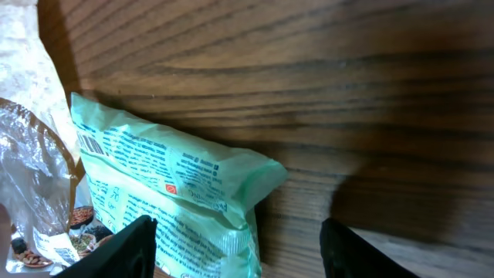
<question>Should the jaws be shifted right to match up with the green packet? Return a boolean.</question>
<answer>False</answer>
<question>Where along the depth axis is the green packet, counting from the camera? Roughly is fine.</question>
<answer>About 10 cm.</answer>
